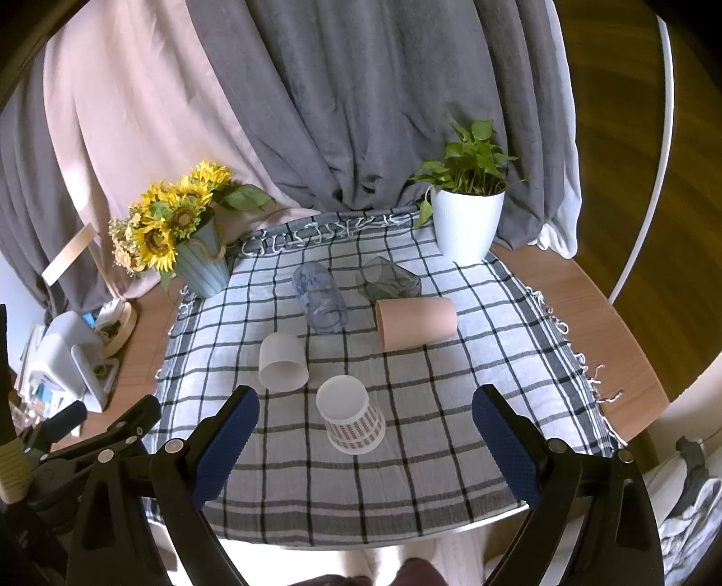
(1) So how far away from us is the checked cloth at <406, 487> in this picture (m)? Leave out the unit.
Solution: 0.270
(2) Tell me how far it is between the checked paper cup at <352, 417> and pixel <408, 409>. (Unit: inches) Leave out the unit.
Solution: 4.5
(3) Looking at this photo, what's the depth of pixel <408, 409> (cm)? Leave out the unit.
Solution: 34.0
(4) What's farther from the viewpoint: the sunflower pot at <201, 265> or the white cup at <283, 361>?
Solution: sunflower pot
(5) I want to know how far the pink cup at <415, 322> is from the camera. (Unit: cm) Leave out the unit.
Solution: 36.6
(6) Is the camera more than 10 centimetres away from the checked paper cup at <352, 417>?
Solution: yes
